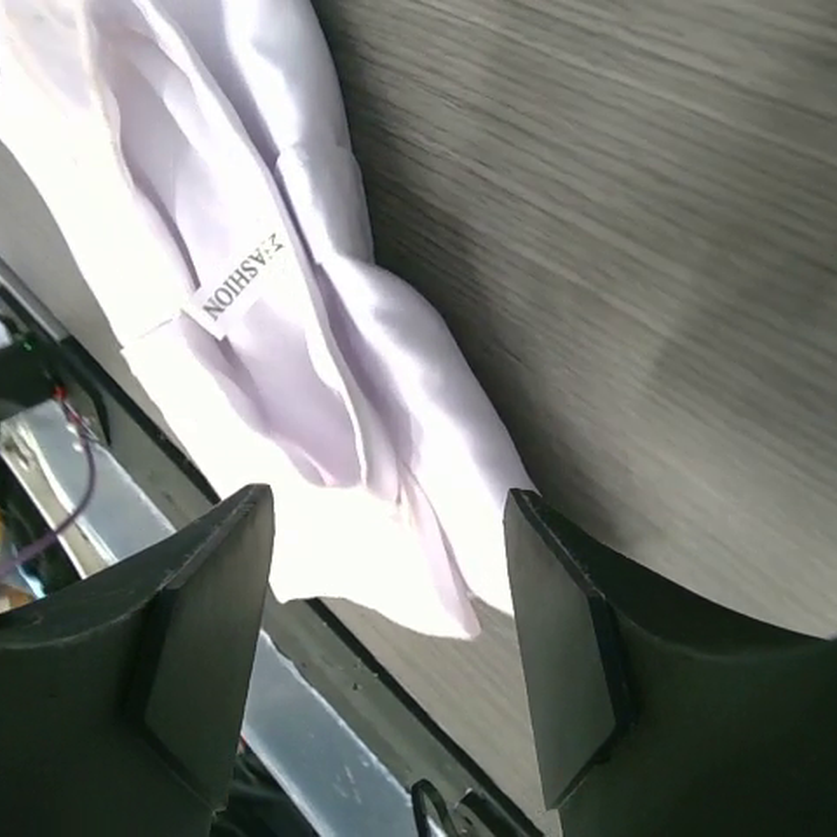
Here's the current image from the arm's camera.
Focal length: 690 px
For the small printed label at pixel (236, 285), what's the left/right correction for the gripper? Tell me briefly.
4.9 centimetres left or so.
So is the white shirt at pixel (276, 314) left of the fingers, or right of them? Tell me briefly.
Hmm, left.
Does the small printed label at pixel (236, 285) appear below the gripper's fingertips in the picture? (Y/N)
N.
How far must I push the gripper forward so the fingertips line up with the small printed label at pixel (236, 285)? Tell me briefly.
9.0 centimetres ahead.
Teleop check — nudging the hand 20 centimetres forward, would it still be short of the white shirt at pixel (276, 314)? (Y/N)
N
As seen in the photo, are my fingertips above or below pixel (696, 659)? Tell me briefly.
The fingertips appear above pixel (696, 659) in the photo.
